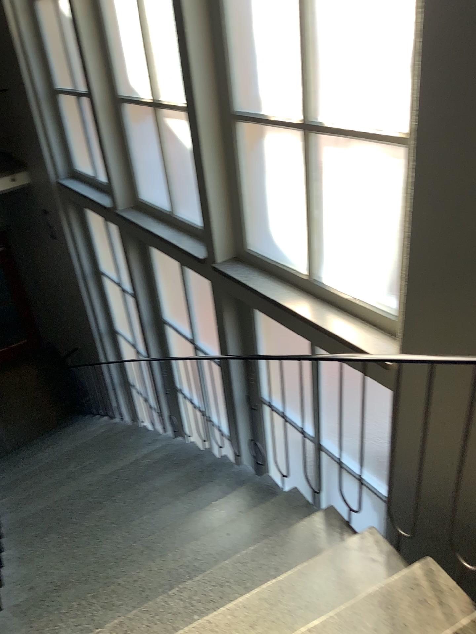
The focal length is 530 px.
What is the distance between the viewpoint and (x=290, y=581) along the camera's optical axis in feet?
6.75

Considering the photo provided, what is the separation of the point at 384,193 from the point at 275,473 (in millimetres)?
1777

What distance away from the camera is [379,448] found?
3.17 meters

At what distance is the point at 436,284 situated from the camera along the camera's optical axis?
1919 millimetres

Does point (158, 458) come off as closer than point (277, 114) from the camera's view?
No

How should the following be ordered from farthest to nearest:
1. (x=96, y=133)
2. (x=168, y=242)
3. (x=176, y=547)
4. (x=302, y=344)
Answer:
(x=96, y=133), (x=168, y=242), (x=302, y=344), (x=176, y=547)

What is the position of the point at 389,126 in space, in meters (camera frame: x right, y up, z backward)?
(0.61, 0.77, -2.14)

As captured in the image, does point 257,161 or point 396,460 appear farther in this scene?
point 257,161

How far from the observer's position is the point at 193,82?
2975 mm

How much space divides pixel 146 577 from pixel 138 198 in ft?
9.94

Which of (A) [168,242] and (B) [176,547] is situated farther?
(A) [168,242]

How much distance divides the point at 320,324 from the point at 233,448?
1676 millimetres

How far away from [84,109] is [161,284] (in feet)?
5.26

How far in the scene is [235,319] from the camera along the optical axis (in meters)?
3.75

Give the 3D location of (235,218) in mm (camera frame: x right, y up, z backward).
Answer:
(-22, 618, -3352)

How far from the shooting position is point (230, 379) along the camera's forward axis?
12.6 ft

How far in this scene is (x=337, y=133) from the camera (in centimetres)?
238

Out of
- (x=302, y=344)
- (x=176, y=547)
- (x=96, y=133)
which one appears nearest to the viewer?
(x=176, y=547)

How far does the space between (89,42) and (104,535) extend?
11.8 feet

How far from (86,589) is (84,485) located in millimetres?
1925

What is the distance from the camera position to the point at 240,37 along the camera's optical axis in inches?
110

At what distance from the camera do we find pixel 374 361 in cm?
244

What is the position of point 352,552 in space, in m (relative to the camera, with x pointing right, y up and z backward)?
(0.45, -0.95, -2.12)
